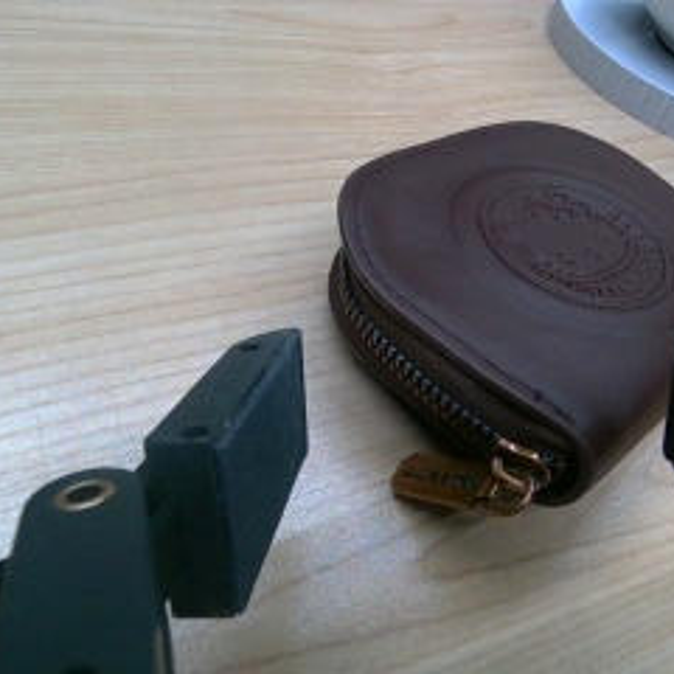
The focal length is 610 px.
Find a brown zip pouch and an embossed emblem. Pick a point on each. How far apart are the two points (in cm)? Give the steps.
Brown zip pouch: at (532, 262), depth ≈ 13.5 cm
Embossed emblem: at (563, 234), depth ≈ 14.5 cm
Difference in the image plane ≈ 1.2 cm
Depth difference = 14.5 - 13.5 = 1.0 cm
Straight-line distance = √(difference in the image plane² + depth difference²) = √(1.2² + 1.0²) = 1.6 cm
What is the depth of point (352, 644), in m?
0.106
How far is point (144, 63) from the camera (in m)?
0.203
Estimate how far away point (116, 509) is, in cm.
6.1
